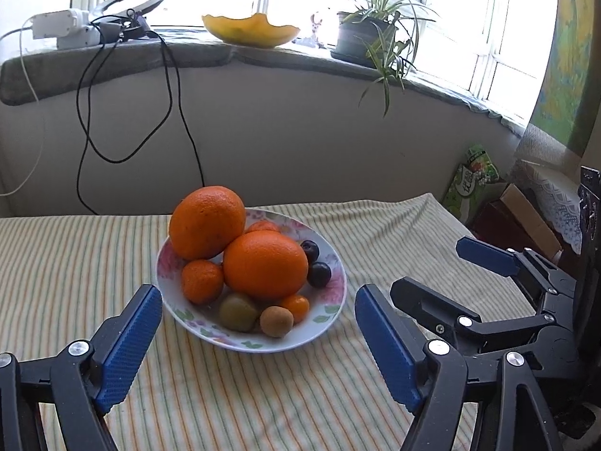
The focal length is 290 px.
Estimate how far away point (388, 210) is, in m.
0.43
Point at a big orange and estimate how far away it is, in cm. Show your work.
Location: (265, 265)
Edges: (223, 265), (308, 265)
Apparent size = 308 − 223 = 85 px
Physical size ≈ 7.2 cm
Depth = focal length × physical size ÷ apparent size = 290 × 7.2 ÷ 85 = 24.6 cm
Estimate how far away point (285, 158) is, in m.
0.58
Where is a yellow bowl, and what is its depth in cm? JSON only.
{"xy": [246, 32], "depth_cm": 42.8}
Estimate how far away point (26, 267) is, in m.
0.24
